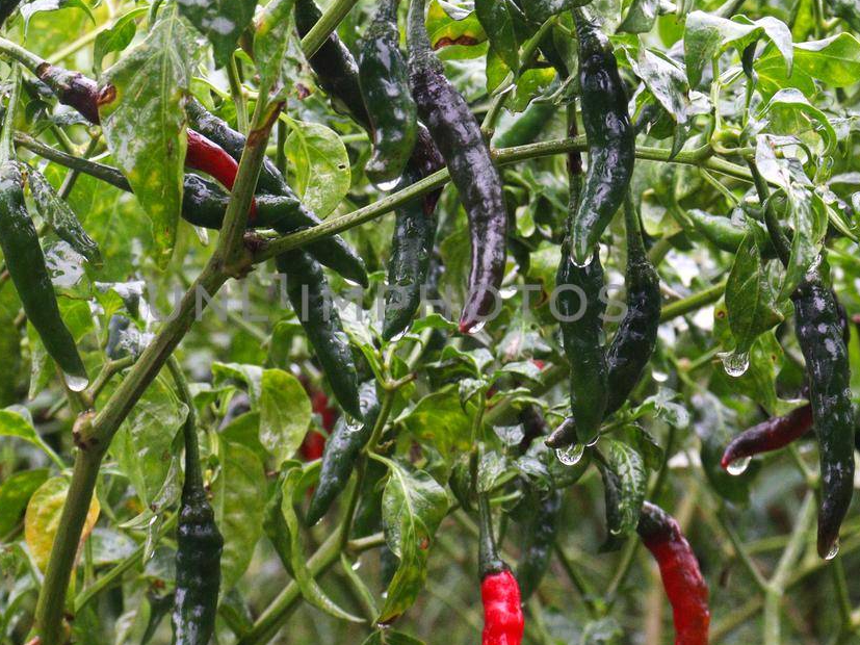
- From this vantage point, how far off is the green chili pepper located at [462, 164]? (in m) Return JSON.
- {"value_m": 0.549}
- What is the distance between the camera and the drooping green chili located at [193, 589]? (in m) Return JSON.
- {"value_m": 0.605}
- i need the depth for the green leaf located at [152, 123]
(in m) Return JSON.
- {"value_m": 0.517}
